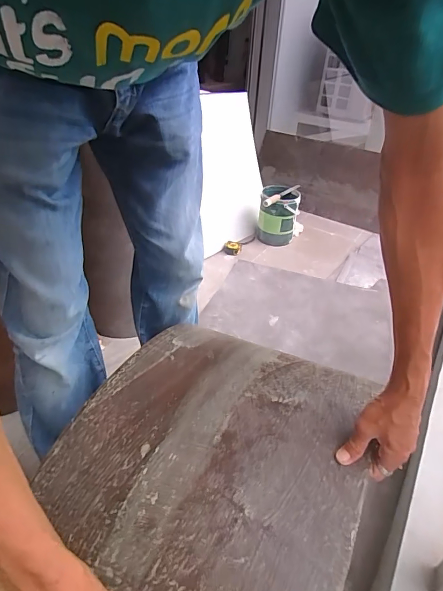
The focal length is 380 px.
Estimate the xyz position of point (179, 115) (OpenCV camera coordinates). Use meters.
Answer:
(-0.059, -0.250, 0.530)

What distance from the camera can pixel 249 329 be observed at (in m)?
1.21

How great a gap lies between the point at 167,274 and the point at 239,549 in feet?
1.34

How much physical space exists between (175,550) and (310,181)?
1821 mm

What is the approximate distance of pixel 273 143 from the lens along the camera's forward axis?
201.8 centimetres

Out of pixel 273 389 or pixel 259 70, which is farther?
pixel 259 70

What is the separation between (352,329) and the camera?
1.20 meters

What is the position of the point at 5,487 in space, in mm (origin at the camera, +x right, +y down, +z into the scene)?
(-155, 138, 277)

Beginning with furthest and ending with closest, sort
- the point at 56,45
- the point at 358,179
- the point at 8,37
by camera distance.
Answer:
1. the point at 358,179
2. the point at 56,45
3. the point at 8,37

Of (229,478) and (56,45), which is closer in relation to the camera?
(56,45)

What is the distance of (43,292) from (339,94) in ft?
7.14

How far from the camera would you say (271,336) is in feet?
3.87

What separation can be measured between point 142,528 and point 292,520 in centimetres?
16.3

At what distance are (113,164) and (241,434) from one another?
431 mm

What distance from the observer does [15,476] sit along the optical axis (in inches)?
11.34

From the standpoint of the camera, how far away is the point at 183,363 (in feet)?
1.87

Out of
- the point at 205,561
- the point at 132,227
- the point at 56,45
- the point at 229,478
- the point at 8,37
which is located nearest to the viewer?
the point at 8,37

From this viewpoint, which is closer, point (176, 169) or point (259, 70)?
point (176, 169)

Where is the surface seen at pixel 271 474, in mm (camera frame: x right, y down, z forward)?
(59, 210, 452)

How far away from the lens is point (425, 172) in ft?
1.12

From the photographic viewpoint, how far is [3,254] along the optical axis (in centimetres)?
48.8

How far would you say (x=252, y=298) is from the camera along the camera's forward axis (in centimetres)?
132.4

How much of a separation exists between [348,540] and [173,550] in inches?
7.28
